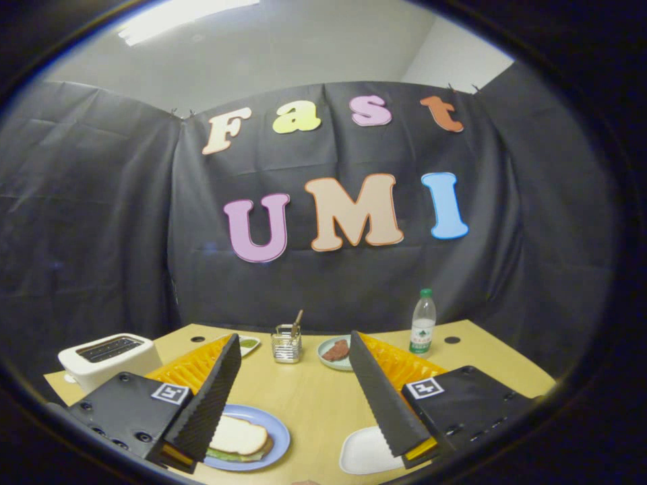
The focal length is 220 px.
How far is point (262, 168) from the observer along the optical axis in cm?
97.0

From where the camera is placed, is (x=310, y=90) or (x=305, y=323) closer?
(x=305, y=323)

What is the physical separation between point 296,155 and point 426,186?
61.0cm

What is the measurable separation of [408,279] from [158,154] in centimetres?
152.6

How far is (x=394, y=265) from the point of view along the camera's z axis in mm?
867

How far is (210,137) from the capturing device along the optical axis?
1.036 m

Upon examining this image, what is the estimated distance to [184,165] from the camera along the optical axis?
1025 mm

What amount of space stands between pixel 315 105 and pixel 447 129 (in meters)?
0.715

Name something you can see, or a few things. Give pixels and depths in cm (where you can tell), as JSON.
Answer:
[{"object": "white toaster", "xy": [108, 358]}, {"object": "small glass jar", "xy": [286, 343]}, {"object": "blue plate", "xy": [274, 430]}, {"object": "desk", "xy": [319, 404], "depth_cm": 34.8}, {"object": "leafy greens", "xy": [238, 457]}, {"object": "white tray", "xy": [366, 453]}]

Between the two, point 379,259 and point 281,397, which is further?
point 379,259

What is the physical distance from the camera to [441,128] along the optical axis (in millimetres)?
883

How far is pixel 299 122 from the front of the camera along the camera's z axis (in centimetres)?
97.1

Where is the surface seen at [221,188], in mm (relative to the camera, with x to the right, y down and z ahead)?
(-500, -317, 988)

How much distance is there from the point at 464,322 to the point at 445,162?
2.637 ft

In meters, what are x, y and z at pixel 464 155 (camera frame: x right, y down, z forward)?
(0.726, -0.504, 0.861)

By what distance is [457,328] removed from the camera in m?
0.656

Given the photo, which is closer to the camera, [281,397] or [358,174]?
[281,397]

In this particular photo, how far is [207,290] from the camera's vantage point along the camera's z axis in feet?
3.089
